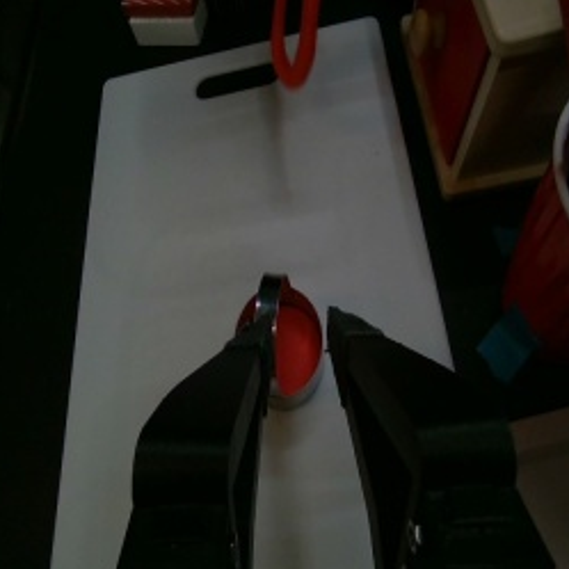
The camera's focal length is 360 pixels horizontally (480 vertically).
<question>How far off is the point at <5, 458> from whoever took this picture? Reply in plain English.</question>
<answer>The depth at the point at <5, 458> is 258 mm.</answer>
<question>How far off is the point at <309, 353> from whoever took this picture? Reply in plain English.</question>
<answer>The depth at the point at <309, 353> is 207 mm.</answer>
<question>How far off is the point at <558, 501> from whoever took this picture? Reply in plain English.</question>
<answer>The depth at the point at <558, 501> is 203 mm.</answer>
